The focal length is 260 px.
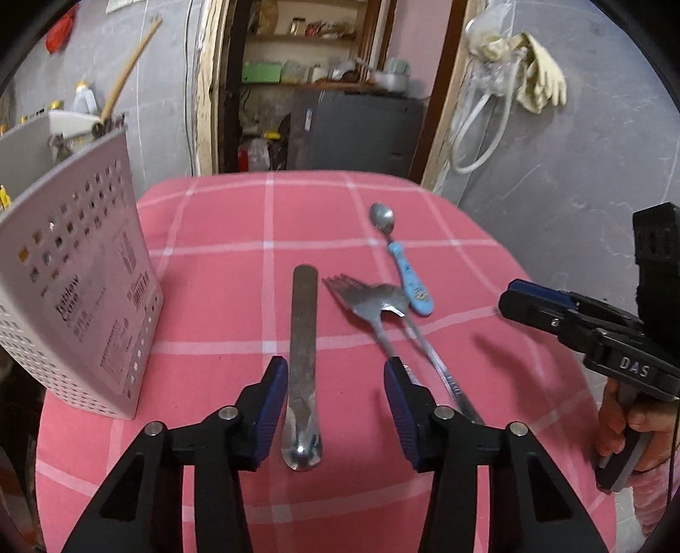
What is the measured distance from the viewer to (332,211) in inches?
10.94

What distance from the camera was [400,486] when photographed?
0.109 m

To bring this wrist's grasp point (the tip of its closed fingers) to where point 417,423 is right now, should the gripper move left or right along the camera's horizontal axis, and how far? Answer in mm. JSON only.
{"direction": "right", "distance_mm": 26}

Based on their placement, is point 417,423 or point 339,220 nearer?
point 417,423

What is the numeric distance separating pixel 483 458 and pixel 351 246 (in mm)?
216

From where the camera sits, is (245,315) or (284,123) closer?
(245,315)

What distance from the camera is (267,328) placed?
0.178m

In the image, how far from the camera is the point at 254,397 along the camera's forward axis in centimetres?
8.7

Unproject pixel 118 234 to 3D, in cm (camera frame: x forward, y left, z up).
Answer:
(10.4, 12.0, 3.4)

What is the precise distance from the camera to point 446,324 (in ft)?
0.631

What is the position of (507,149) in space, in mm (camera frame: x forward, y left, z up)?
(567, -515, 439)

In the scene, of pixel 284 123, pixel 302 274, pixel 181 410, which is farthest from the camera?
pixel 284 123

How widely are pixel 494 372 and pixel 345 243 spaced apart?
17.7cm

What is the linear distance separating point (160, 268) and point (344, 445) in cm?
20.8

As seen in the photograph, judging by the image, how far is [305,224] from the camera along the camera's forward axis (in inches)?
10.23

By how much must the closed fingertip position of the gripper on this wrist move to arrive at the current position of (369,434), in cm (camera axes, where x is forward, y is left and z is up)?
(0.2, -1.9, -4.3)

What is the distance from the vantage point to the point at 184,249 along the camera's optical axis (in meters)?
0.218

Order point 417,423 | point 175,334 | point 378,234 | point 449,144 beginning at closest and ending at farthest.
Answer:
point 417,423 → point 175,334 → point 378,234 → point 449,144

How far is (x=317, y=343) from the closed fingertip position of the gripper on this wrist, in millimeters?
47

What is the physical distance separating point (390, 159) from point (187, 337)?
1173 millimetres

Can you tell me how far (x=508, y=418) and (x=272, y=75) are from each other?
1.887 meters

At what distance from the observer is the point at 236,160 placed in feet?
4.212

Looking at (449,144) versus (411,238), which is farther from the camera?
(449,144)

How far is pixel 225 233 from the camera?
0.779 feet

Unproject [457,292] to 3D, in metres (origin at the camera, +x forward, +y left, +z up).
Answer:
(0.221, -0.111, 0.004)

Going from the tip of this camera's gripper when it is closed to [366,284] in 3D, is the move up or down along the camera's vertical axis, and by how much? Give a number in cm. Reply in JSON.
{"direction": "up", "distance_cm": 4.4}
